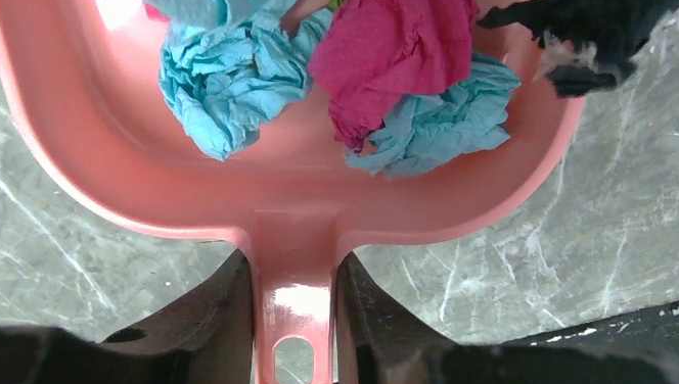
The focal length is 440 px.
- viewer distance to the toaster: toaster not visible
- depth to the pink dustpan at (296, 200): 131 millimeters
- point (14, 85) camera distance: 101 millimeters
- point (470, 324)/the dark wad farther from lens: point (470, 324)
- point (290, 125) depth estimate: 138 millimeters
